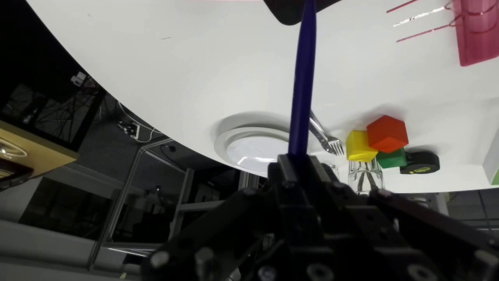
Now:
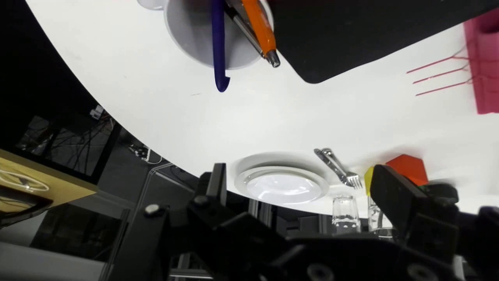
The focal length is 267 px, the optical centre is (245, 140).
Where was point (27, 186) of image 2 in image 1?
[3, 151]
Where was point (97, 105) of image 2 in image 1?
[79, 71]
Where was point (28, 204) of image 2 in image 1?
[7, 172]
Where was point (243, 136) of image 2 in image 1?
[220, 92]
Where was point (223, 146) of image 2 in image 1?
[201, 104]
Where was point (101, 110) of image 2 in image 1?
[83, 77]
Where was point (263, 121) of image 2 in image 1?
[240, 73]
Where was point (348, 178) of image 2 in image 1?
[330, 144]
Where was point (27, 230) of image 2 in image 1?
[14, 208]
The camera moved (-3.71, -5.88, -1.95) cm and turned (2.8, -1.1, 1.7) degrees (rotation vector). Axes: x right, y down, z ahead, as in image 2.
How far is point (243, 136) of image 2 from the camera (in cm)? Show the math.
Match in image 1: (220, 92)
Lens distortion: small
With the camera's turn undone = (220, 92) rotated by (-2.8, 1.1, -1.7) degrees = (224, 106)
Parallax in y = 106 - 136 = -30 px
Pixels from centre = 106 - 140 = -34 px
Depth = (focal length × move down - pixels from centre × move ahead) / parallax = (267 × (-5.88) - (-34) × (-1.95)) / (-30) = (-1569.96 - 66.3) / (-30) = -1636.26 / (-30) = 54.5 cm
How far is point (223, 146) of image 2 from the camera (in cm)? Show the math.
Match in image 1: (201, 104)
Lens distortion: small
With the camera's turn undone = (201, 104) rotated by (-2.8, 1.1, -1.7) degrees = (206, 119)
Parallax in y = 119 - 146 = -27 px
Pixels from centre = 119 - 140 = -21 px
Depth = (focal length × move down - pixels from centre × move ahead) / parallax = (267 × (-5.88) - (-21) × (-1.95)) / (-27) = (-1569.96 - 40.95) / (-27) = -1610.91 / (-27) = 59.7 cm
